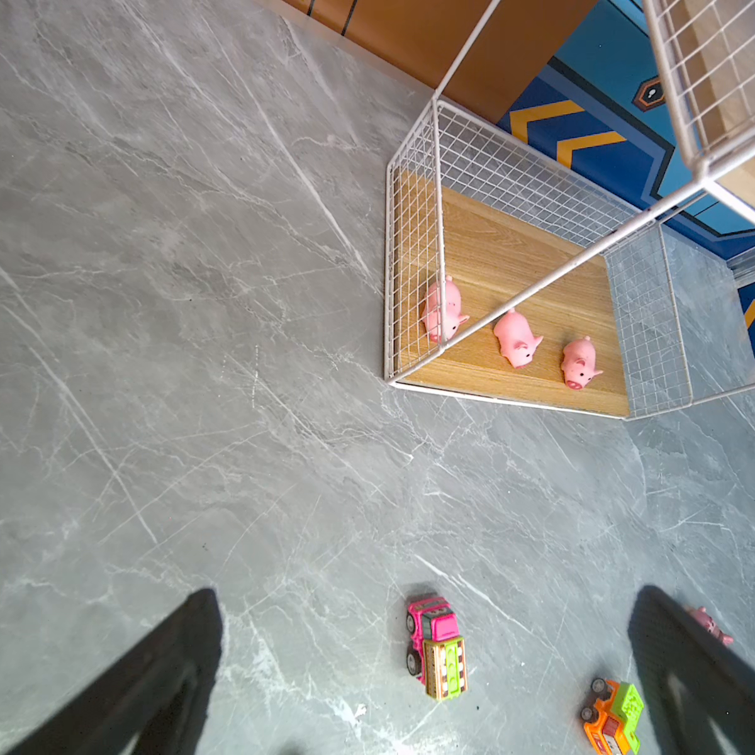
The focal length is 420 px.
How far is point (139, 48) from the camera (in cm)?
30.1
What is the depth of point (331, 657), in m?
0.265
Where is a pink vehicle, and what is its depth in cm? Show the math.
Location: (438, 646)
Edges: (409, 649), (464, 646)
Size in the image = √((464 − 409)² + (649 − 646)²) = 55 px
Actual size ≈ 3.8 cm
Distance from the camera = focal length × actual size / size in the image = 420 × 3.8 / 55 = 29.0 cm
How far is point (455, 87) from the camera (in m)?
0.487
